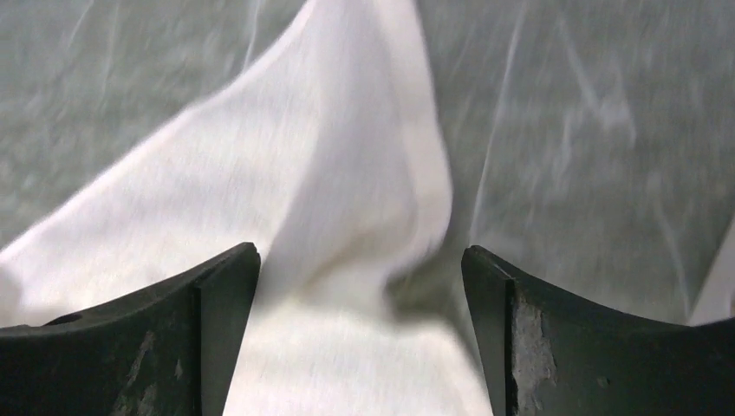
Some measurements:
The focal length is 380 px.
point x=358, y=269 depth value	17.3 cm
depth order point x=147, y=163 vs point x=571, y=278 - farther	Point x=147, y=163
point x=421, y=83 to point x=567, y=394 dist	12.2 cm
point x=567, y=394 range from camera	6.8 cm
